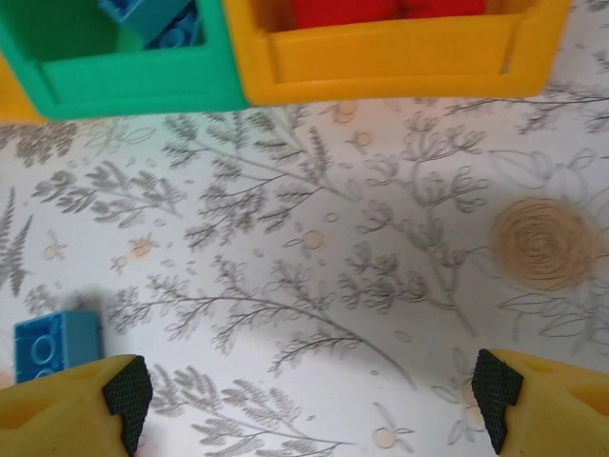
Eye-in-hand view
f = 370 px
To make the red lego at pixel x=314, y=13's bounding box enclose the blue lego at pixel x=58, y=342 as well, do you extend it on the right or left side?
Answer: left
Sweeping your eyes across from the left edge, would the blue brick at pixel x=183, y=32 be seen after or before the midpoint?
Answer: before
A box must be placed so both the blue brick at pixel x=183, y=32 and the red lego at pixel x=314, y=13 are to its left in the image. Which one should it sit just beside, the blue brick at pixel x=183, y=32 or the red lego at pixel x=314, y=13?
Answer: the red lego
In photo terms, if a rope tied to the blue lego at pixel x=58, y=342 is pulled leftwards, does the blue lego at pixel x=58, y=342 move toward the centre or away from the centre?
Answer: away from the centre
